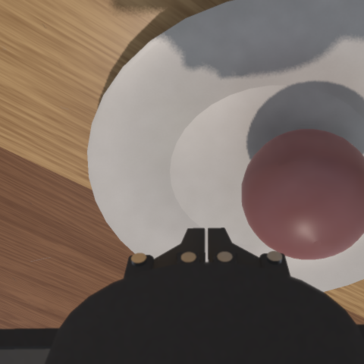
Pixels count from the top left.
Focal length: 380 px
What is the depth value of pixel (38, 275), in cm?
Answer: Pixel (38, 275) sits about 32.8 centimetres away.
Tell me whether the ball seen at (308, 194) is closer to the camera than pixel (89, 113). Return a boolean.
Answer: True
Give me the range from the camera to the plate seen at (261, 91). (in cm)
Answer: Depth: 19.6 centimetres.
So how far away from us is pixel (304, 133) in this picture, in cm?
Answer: It's roughly 17.9 centimetres from the lens.
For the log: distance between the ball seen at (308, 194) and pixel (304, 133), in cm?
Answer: I'd say 3.4 centimetres.
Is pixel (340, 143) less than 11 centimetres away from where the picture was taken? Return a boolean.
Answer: False
